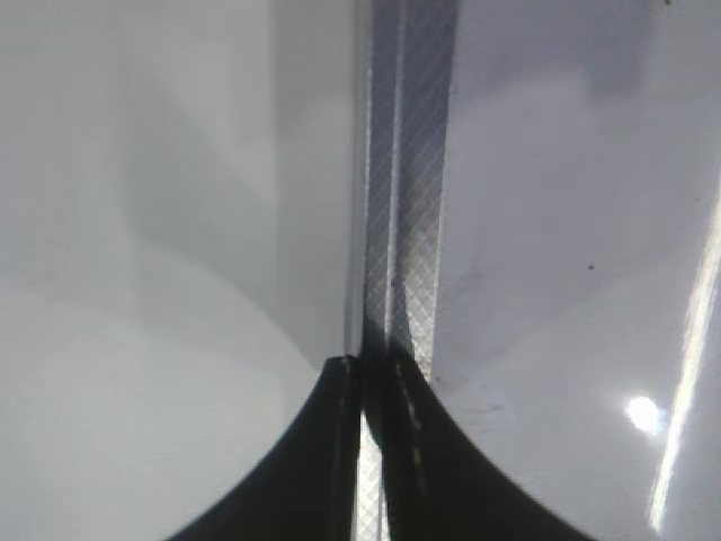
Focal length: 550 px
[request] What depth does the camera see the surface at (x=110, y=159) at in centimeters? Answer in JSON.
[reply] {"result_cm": 10.3}
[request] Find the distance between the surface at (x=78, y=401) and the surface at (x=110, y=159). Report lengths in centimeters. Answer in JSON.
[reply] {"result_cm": 5.3}
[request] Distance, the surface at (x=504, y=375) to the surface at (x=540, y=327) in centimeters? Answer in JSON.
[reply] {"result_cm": 1.4}
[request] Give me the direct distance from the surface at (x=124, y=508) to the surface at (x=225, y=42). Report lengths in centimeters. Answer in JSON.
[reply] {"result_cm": 10.6}
